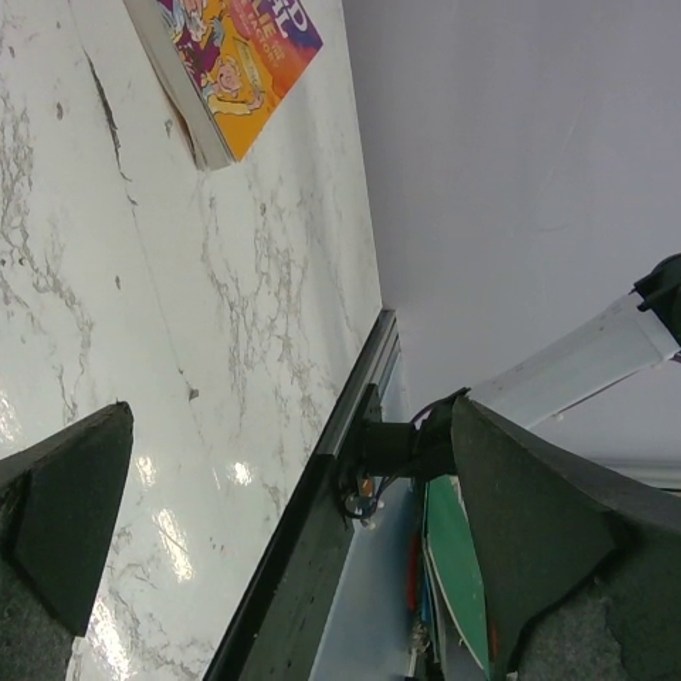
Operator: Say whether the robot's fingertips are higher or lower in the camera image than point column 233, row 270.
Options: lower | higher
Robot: lower
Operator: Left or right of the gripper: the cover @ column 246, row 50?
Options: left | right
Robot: left
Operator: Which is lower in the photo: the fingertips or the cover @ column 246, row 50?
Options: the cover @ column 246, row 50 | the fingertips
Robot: the fingertips
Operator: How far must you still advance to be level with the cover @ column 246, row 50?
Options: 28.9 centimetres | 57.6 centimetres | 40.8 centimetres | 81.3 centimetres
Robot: 28.9 centimetres
